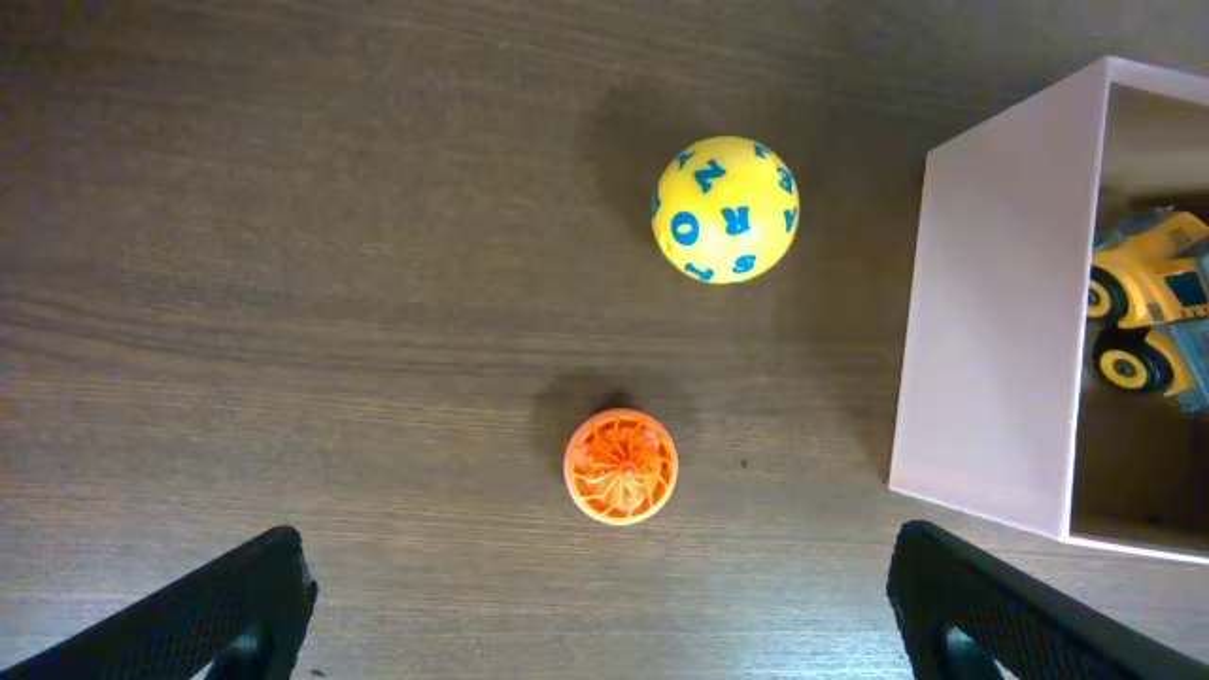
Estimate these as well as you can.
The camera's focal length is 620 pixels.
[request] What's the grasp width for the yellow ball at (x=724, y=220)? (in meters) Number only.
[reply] 0.061
